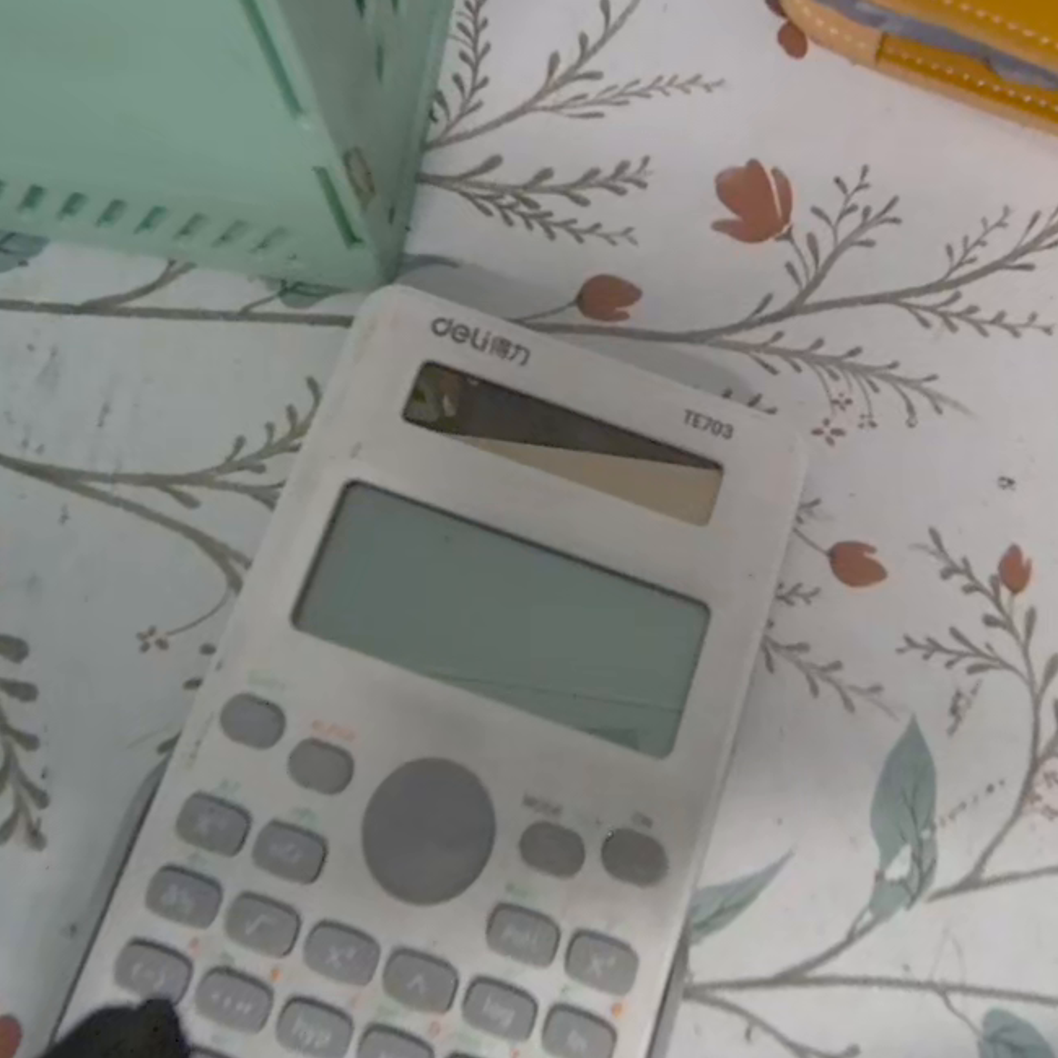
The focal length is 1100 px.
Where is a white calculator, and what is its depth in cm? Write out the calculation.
Pixel: (443, 816)
Opposite edges: (143, 821), (677, 956)
Apparent size = √((677 − 143)² + (956 − 821)²) = 551 px
True size ≈ 7.6 cm
Distance = focal length × true size / apparent size = 1100 × 7.6 / 551 = 15.2 cm
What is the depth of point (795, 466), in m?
0.17
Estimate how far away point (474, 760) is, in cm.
15.8
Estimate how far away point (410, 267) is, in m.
0.19
